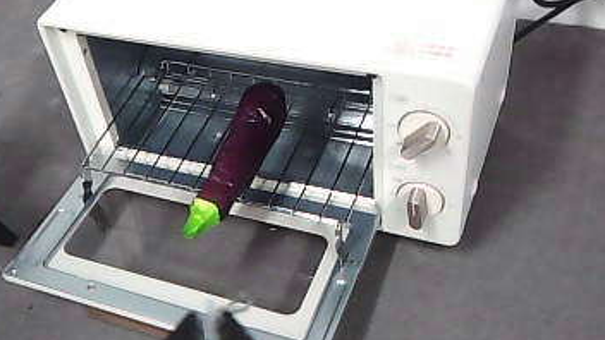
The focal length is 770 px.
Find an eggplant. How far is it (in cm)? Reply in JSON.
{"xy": [256, 124], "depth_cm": 65.2}
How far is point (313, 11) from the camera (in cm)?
60.5
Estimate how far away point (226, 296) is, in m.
0.681
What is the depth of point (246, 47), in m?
0.585
